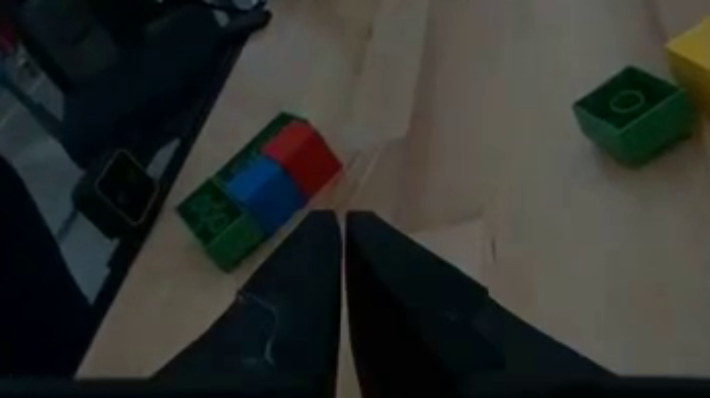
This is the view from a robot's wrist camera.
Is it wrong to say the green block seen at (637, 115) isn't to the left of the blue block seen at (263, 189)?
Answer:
no
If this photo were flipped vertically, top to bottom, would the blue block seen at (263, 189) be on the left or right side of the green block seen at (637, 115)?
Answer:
left
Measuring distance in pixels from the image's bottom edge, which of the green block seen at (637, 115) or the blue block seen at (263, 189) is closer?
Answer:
the blue block
